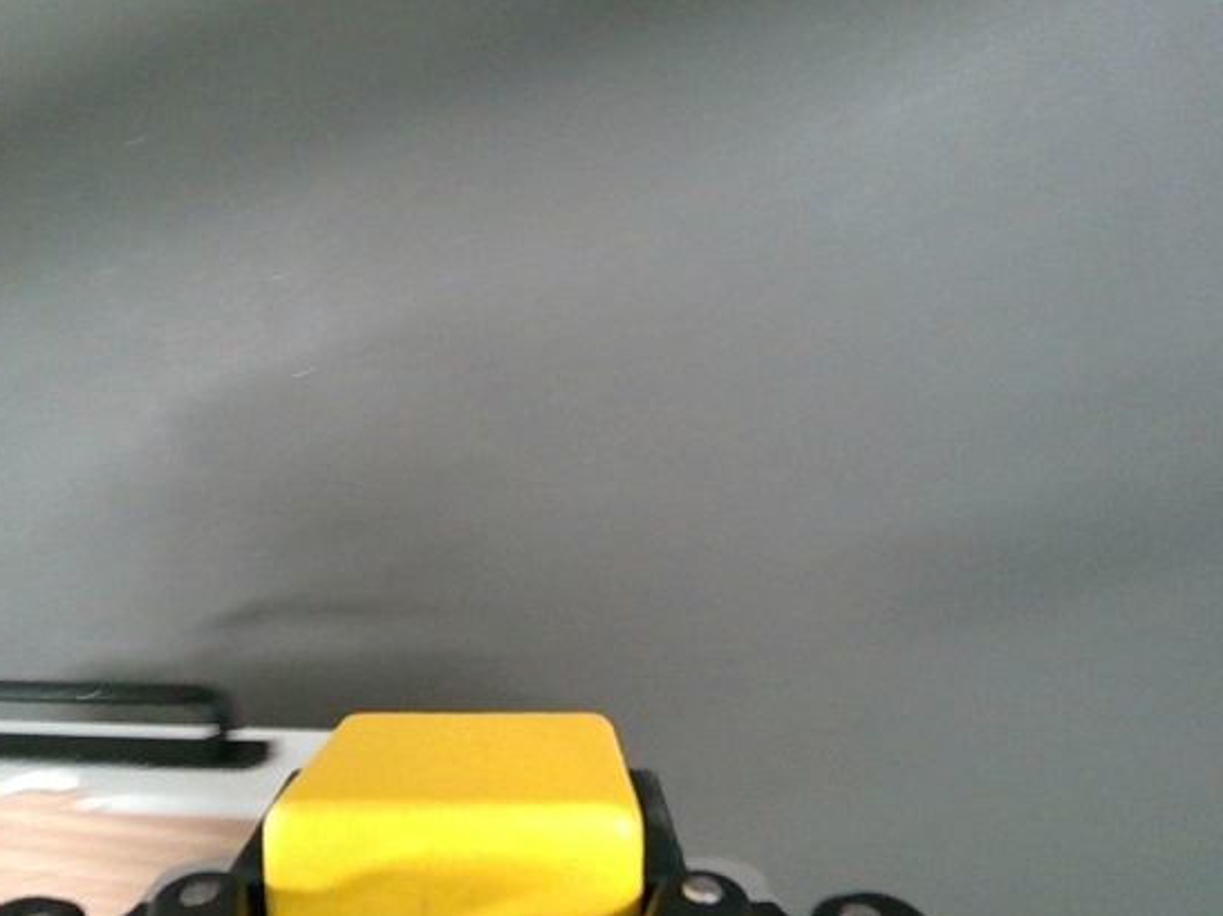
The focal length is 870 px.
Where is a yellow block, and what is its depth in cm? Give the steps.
Location: (453, 854)
Opposite edges: (267, 884), (641, 884)
Apparent size = 641 − 267 = 374 px
Physical size ≈ 4.8 cm
Depth = focal length × physical size ÷ apparent size = 870 × 4.8 ÷ 374 = 11.2 cm
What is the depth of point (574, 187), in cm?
46.8
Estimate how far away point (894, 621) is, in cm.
49.5
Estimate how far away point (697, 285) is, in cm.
47.1
